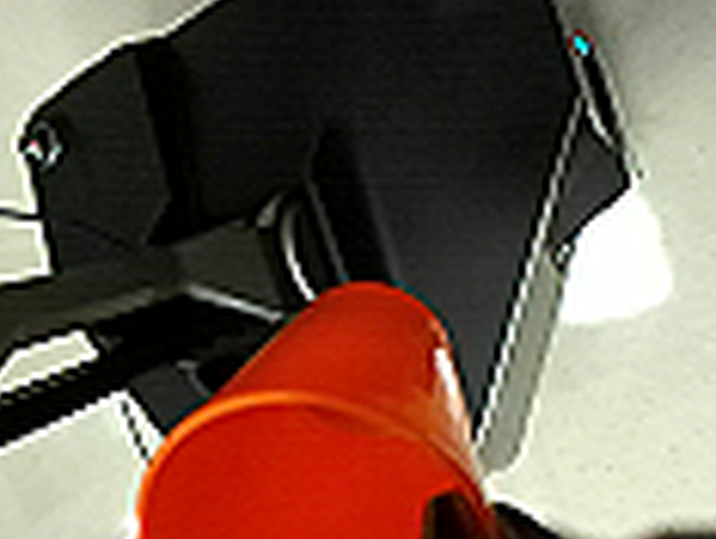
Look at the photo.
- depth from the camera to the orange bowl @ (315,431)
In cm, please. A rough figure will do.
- approx. 17 centimetres
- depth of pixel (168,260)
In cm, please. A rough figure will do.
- approx. 37 centimetres
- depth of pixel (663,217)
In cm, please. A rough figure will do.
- approx. 66 centimetres
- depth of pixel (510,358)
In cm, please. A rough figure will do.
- approx. 45 centimetres
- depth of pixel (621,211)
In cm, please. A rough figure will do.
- approx. 69 centimetres
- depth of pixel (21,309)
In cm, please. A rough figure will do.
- approx. 28 centimetres
